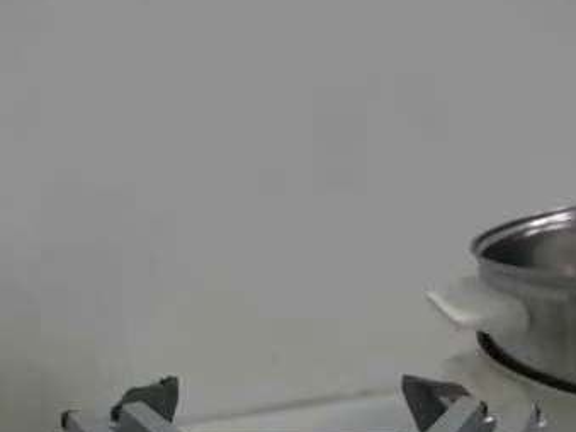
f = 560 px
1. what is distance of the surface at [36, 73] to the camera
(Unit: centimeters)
~66.1 cm.
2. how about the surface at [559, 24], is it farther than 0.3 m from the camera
Yes.
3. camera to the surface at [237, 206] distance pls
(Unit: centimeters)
~67.8 cm.
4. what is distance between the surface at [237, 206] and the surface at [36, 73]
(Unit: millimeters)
~285 mm.
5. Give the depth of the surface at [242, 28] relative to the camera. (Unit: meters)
~0.654 m.
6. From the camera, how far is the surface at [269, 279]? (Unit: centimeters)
~68.9 cm.
